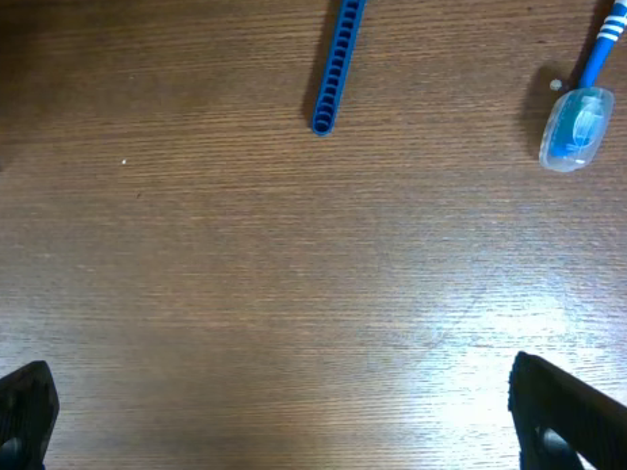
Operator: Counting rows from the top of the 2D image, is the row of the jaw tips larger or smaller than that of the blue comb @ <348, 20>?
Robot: larger
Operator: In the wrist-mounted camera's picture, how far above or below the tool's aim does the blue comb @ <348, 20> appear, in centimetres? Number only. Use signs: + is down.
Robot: -7.3
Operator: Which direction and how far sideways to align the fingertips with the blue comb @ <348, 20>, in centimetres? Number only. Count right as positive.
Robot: 3.8
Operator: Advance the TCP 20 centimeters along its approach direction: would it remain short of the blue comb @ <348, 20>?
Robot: no
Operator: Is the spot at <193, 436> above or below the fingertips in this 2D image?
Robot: below
